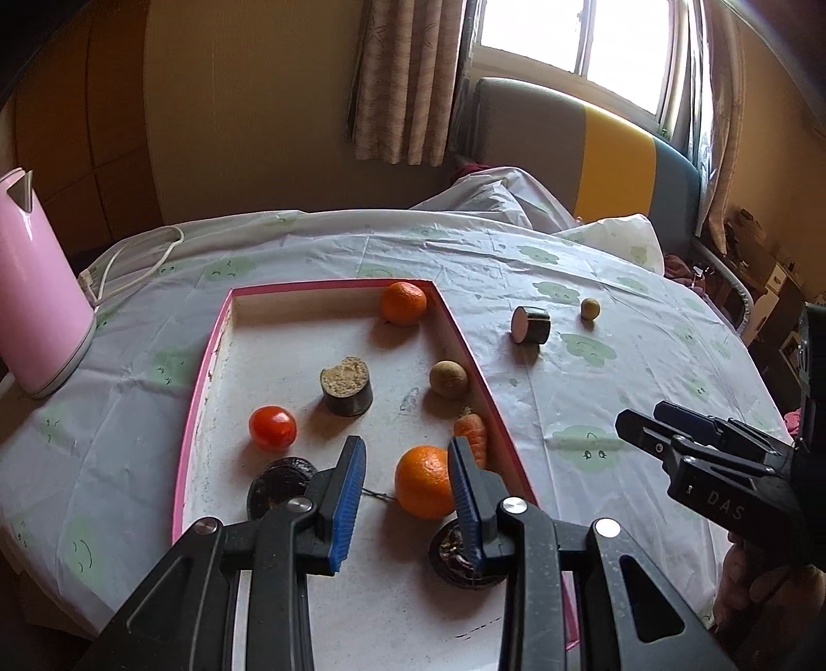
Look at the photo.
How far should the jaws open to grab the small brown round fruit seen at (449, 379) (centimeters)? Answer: Roughly 2.8 cm
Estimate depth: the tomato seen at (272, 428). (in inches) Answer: Roughly 6.6 in
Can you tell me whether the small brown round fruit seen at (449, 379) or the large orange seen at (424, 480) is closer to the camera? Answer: The large orange
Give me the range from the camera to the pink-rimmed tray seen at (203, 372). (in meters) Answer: Roughly 0.182 m
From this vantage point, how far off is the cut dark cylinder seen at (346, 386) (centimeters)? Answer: Roughly 19.6 cm
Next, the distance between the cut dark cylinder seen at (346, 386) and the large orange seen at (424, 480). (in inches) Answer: Roughly 3.1 in
